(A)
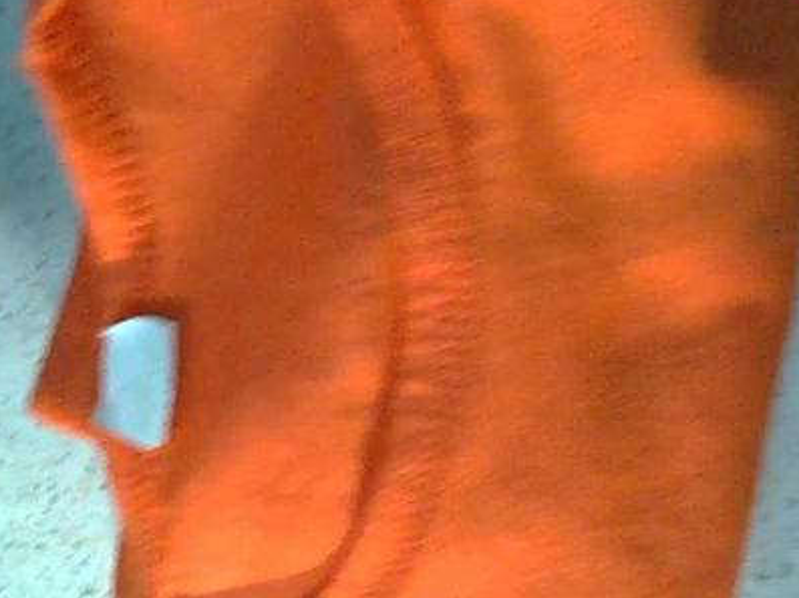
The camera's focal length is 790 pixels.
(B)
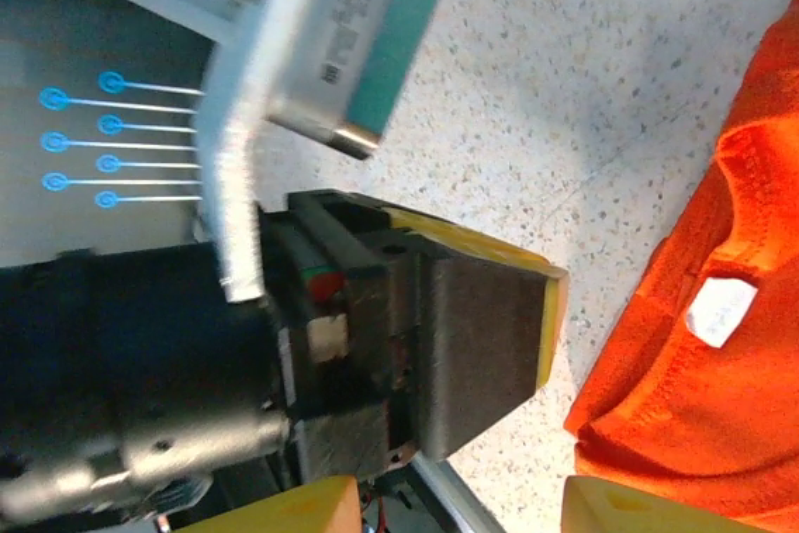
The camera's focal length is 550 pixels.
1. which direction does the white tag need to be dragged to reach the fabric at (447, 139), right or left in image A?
right
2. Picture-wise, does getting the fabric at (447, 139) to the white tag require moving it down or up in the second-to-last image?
down
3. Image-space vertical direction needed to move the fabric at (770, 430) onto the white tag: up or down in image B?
up
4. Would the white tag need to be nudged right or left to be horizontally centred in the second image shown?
left
